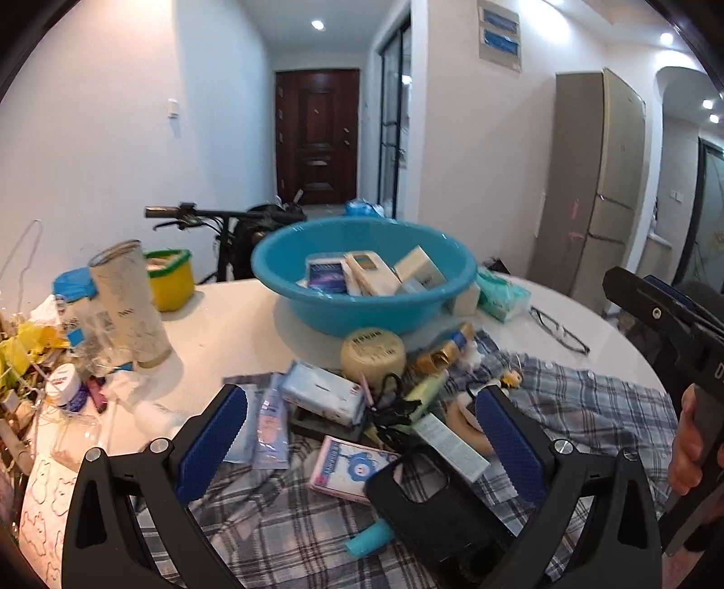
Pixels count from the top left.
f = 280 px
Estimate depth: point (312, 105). Depth: 3.134 m.
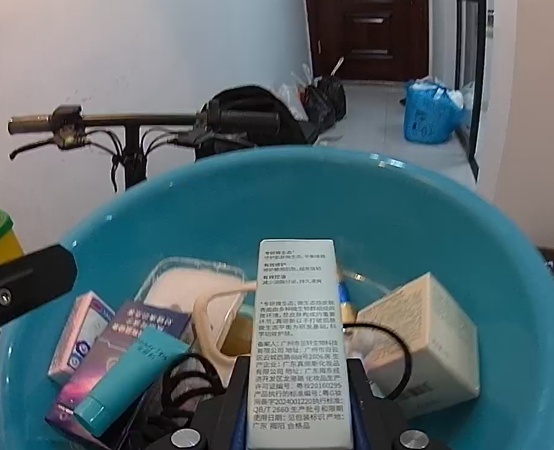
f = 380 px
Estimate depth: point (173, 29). Depth: 1.362 m.
